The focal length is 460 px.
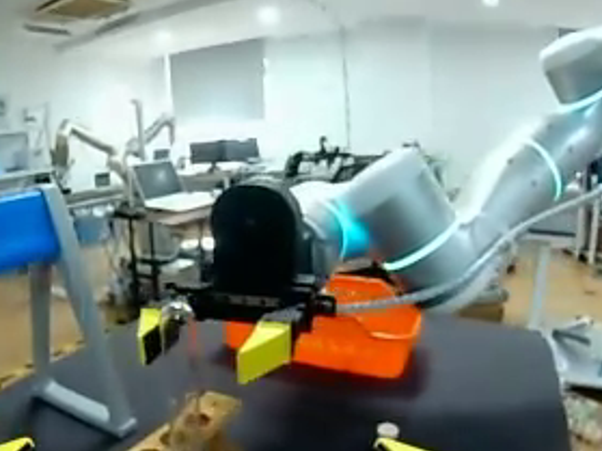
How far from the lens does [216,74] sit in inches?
238.82

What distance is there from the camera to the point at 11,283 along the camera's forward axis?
11.212 ft

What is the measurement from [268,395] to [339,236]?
0.717ft

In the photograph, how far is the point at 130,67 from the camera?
19.216 ft

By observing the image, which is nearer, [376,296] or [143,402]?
[143,402]

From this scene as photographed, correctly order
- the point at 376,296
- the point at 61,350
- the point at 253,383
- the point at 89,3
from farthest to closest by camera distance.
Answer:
the point at 89,3, the point at 61,350, the point at 376,296, the point at 253,383

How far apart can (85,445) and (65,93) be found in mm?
5516

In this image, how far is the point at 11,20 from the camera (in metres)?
3.576

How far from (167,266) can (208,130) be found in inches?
151.09

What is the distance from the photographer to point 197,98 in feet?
20.496

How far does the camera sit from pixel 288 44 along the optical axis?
5590 millimetres

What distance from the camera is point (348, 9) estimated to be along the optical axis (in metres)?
4.587

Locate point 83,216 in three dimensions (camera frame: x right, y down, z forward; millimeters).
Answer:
(-2488, -138, 4871)

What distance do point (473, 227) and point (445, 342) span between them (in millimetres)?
286

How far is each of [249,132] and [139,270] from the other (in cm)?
357.9

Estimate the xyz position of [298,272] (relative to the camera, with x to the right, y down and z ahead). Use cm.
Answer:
(-0.1, 3.7, 35.7)

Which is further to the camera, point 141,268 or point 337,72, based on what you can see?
point 337,72

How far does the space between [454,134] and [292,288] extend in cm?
506.5

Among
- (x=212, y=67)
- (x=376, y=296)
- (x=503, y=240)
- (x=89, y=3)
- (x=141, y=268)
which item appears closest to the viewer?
(x=503, y=240)

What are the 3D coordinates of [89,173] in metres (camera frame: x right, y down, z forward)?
(-2.470, -0.664, 5.019)

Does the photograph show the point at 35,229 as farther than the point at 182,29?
No

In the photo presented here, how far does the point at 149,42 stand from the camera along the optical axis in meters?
5.339

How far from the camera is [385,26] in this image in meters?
5.019
